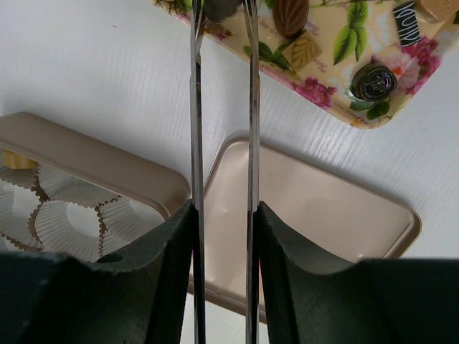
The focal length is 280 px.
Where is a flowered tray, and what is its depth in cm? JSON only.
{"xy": [323, 82], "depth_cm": 20.7}
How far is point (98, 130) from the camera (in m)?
0.248
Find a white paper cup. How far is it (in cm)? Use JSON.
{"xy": [62, 186], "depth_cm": 25.7}
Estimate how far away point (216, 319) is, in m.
0.328
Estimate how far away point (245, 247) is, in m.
0.280
